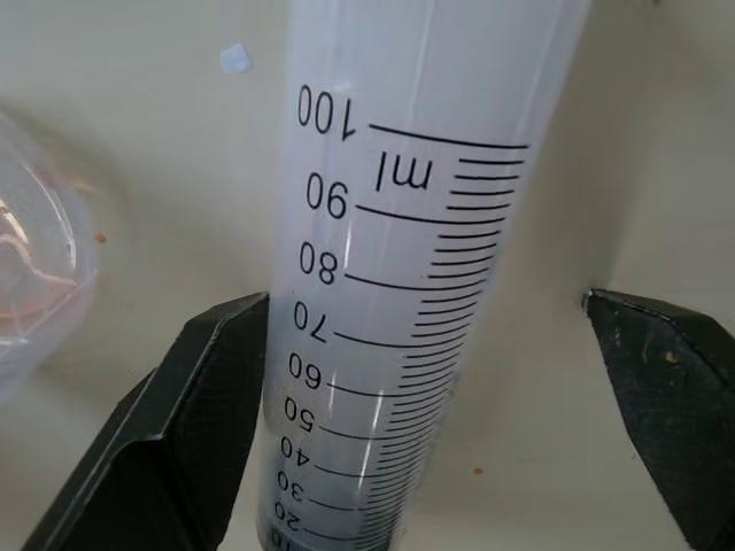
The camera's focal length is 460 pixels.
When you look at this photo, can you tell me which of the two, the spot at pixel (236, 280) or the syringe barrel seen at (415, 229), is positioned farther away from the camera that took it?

the spot at pixel (236, 280)

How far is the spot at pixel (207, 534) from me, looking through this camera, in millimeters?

67 millimeters

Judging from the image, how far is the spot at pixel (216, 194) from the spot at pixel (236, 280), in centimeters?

2.0 centimeters

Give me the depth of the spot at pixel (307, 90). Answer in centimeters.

6.3 centimeters

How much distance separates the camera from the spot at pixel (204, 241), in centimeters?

10.0 centimeters

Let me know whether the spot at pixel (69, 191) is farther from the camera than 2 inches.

yes

